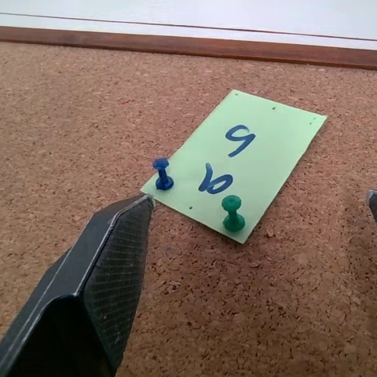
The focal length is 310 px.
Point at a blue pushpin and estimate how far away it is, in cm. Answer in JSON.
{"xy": [162, 175], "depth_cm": 12.8}
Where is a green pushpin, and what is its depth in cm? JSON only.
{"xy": [232, 213], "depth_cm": 11.1}
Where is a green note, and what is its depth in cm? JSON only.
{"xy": [235, 160], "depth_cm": 13.9}
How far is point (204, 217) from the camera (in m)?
0.122
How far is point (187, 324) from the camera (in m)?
0.098
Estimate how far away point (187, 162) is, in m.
0.141
